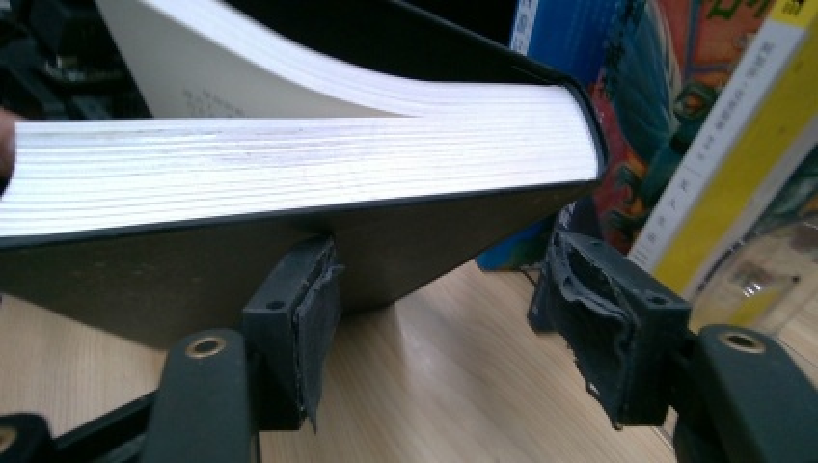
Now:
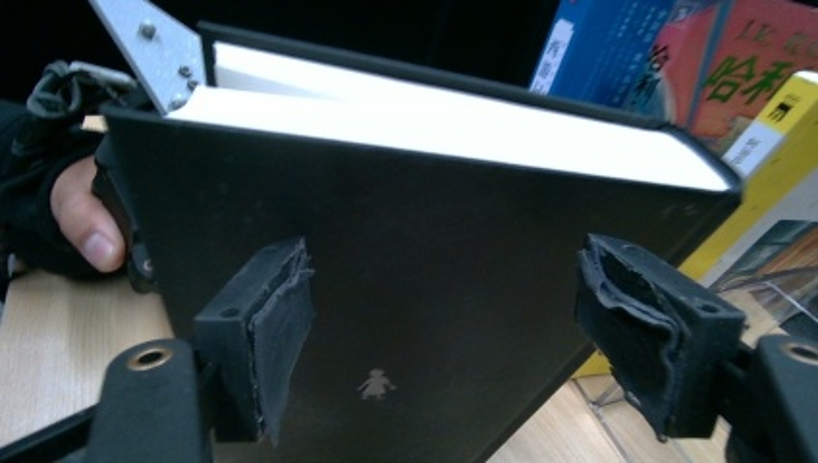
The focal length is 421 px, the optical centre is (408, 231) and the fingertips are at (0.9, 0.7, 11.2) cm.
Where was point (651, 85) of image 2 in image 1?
[638, 9]
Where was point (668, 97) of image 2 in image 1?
[660, 20]
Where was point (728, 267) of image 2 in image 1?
[762, 209]
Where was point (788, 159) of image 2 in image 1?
[812, 60]
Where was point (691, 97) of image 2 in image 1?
[688, 17]
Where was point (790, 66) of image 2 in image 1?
out of view
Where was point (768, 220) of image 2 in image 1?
[802, 145]
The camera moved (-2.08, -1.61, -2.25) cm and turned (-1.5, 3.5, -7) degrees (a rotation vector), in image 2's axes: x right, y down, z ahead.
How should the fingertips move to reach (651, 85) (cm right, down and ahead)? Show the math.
Same point in image 1: (638, 9)
Lens distortion: small
Corrected for the turn = (638, 9) rotated by (1.5, -3.5, 7) degrees = (634, 30)
Shift in y = 30 - 85 = -55 px
Pixels from centre = 30 - 231 = -201 px
Depth = (focal length * move down - pixels from centre * move ahead) / shift = (421 * (-1.61) - (-201) * (-2.25)) / (-55) = (-677.81 - 452.25) / (-55) = -1130.06 / (-55) = 20.5 cm
Right of the camera = (x - centre x) * depth / focal length = (651 - 408) * 20.5 / 421 = 11.8 cm
Down from the camera = (y - centre y) * depth / focal length = (85 - 231) * 20.5 / 421 = -7.1 cm
Offset = (right, down, depth) - fingertips = (11.8, -7.1, 20.5) - (0.9, 0.7, 11.2) = (10.9, -7.8, 9.3) cm
Would the fingertips close on that exact spot? no
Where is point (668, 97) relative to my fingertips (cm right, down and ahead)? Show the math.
Same point in image 1: (660, 20)
Lens distortion: small
Corrected for the turn = (660, 20) rotated by (1.5, -3.5, 7) degrees = (653, 44)
Shift in y = 44 - 97 = -53 px
Pixels from centre = 44 - 231 = -187 px
Depth = (focal length * move down - pixels from centre * move ahead) / shift = (421 * (-1.61) - (-187) * (-2.25)) / (-53) = (-677.81 - 420.75) / (-53) = -1098.56 / (-53) = 20.7 cm
Right of the camera ≈ 12.9 cm
Down from the camera ≈ -6.7 cm
Offset = (right, down, depth) - fingertips = (12.9, -6.7, 20.7) - (0.9, 0.7, 11.2) = (12.0, -7.4, 9.5) cm
Would the fingertips close on that exact spot? no
